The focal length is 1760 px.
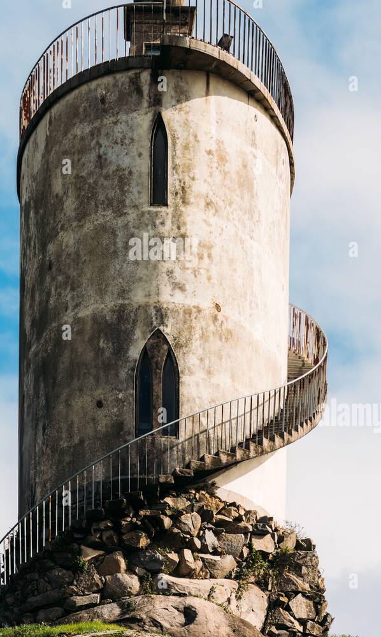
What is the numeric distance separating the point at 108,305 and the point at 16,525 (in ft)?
15.5

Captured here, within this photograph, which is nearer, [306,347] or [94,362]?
[94,362]

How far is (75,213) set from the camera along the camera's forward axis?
36.0 m

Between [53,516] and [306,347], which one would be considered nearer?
[53,516]

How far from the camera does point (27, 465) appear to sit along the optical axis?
119ft

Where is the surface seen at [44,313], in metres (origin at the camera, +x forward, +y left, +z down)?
(36.34, 3.02, -0.11)

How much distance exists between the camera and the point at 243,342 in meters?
35.8

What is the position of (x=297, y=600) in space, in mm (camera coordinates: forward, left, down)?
(33316, -2011, 5307)

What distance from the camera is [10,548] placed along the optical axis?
3418 cm

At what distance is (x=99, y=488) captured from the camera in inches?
1337

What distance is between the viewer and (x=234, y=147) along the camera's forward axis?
36.7 metres

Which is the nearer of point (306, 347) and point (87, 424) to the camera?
point (87, 424)

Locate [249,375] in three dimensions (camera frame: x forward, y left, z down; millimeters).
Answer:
(35713, -1194, 1162)

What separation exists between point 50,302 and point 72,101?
434 cm

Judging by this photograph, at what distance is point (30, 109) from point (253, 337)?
25.2 feet

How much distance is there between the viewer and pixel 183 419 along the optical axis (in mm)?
34397

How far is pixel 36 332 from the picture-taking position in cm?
3663

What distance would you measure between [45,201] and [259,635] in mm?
11024

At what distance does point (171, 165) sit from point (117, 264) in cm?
236

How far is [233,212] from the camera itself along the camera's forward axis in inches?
1426

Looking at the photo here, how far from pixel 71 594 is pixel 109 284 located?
6.53m
